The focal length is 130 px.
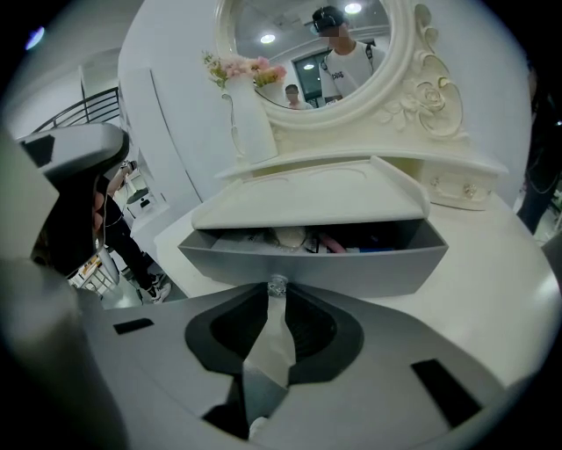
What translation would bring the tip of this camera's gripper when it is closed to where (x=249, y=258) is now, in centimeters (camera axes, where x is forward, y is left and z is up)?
(0.0, 1.8, 2.2)

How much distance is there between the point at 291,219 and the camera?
0.346 feet

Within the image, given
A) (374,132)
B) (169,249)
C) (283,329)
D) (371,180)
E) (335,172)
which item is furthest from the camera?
(169,249)

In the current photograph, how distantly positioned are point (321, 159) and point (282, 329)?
0.867 ft

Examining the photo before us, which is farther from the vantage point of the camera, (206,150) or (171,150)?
(171,150)

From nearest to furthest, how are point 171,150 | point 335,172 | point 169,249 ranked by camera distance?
point 335,172 < point 169,249 < point 171,150

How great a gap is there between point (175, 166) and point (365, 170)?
3.868ft

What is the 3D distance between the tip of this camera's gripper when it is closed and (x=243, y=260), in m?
0.031

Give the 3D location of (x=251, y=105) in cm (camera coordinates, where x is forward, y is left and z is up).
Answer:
(26.2, 7.0, 28.6)

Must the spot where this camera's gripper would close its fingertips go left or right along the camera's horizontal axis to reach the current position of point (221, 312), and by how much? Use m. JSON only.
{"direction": "left", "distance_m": 0.024}

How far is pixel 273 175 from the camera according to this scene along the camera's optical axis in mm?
227

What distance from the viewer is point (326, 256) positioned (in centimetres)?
9.0

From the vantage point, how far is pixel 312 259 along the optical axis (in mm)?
94

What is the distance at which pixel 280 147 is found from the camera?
359mm

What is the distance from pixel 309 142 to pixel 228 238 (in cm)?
30.9

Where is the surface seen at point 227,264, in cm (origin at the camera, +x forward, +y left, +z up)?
(11.8, 5.0, -4.2)

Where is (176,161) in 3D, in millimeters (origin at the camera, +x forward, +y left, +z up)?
(810, 789, 461)

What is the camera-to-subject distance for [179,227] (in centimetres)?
37.2

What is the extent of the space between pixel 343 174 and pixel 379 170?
4.5cm

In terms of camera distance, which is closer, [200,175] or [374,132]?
[374,132]

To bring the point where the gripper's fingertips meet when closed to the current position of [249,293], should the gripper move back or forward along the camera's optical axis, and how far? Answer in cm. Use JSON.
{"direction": "back", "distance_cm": 2.3}

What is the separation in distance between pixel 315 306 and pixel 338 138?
343 mm

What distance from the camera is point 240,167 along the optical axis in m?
0.384

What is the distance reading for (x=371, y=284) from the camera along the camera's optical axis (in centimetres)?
9.5

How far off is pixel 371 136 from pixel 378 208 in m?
0.267

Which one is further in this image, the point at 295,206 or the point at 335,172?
the point at 335,172

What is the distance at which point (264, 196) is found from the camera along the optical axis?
16.0 centimetres
